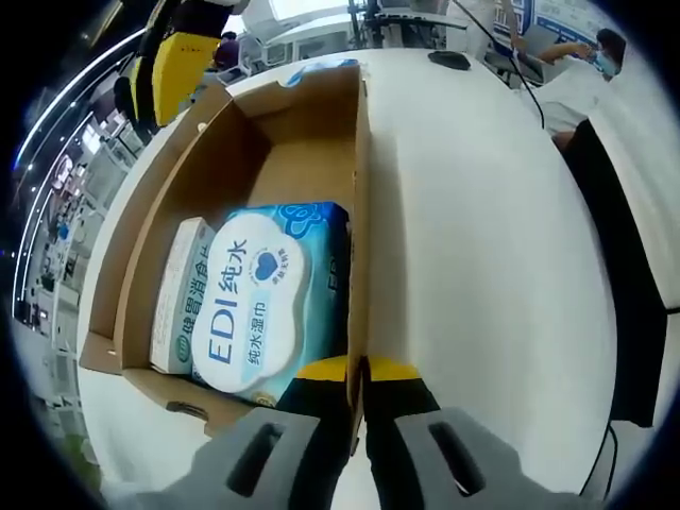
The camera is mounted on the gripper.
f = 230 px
From the viewpoint of this photo, the surface at (258,406) is 9.8 centimetres away.
A string stretched from the white counter near (478,244) to the slim white packet near (182,298) would measure 22.8 centimetres.
In the real scene, the surface at (262,332) and the wet wipes pack near (266,298) are separated by 1.8 centimetres, point to point.
The surface at (495,155) is more remote from the camera than the wet wipes pack near (266,298) by 9.0 centimetres.
